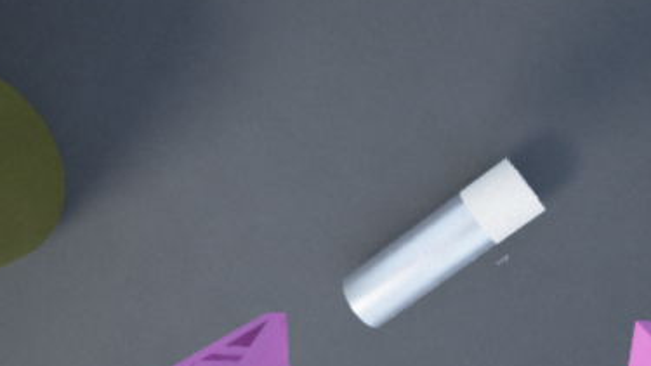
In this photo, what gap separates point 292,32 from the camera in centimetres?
16.9

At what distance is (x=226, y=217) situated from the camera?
188 millimetres

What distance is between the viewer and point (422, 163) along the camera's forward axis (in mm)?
170

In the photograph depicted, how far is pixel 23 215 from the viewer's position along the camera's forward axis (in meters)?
0.18

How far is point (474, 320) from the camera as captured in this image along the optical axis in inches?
7.02

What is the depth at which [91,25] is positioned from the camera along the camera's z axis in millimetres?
182

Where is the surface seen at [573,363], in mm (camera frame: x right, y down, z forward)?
(95, 69, 174)

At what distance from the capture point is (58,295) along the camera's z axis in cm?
20.9

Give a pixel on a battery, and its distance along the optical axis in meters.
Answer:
(441, 245), 0.153 meters

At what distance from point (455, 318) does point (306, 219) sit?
0.219 ft

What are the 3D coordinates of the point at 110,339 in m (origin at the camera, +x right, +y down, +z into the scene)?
(-0.081, 0.061, 0.210)

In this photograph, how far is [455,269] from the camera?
15.7cm
